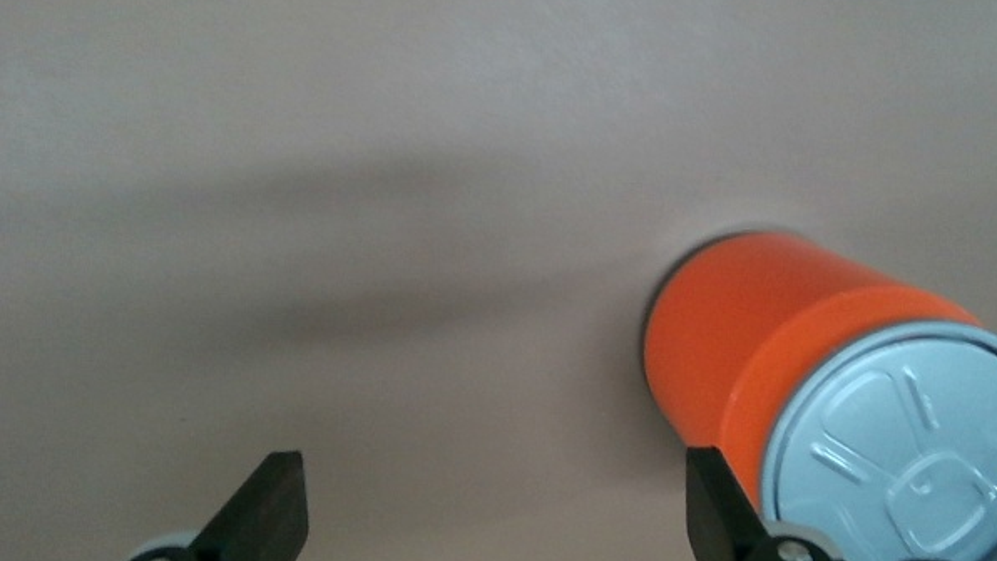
Operator: Depth of the can from the viewer? Roughly is fine.
Robot: 323 millimetres
Operator: How much do the fingers need to go left or right to get in line with the grey pull-tab lid? Roughly is fine.
Robot: Right 207 millimetres
Operator: what's the side-to-side gap from the fingers to the can
Roughly is fine.
Robot: Right 183 millimetres
Operator: What distance along the pointing axis separates the jaws from the grey pull-tab lid? Roughly is fine.
Robot: 154 millimetres
